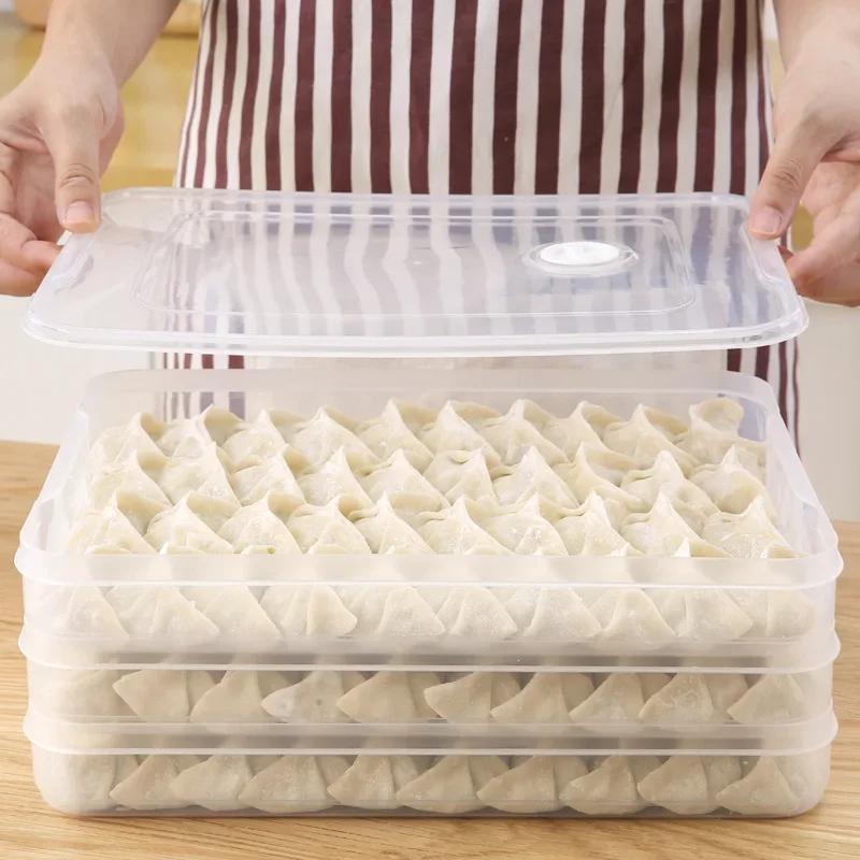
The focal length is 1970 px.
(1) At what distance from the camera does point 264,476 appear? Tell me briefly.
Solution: Somewhere near 904 mm.
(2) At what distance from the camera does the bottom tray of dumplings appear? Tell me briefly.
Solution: Somewhere near 799 mm.
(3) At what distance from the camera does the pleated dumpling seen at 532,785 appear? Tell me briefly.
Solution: Somewhere near 801 mm.
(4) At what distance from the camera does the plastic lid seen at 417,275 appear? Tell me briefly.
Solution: Somewhere near 920 mm.
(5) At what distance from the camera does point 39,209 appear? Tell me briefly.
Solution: Somewhere near 1071 mm.
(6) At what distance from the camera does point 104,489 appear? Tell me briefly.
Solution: Somewhere near 881 mm.
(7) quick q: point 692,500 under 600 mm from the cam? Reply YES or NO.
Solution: NO
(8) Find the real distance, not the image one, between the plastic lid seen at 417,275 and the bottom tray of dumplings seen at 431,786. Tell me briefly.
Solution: Best guess: 248 mm.
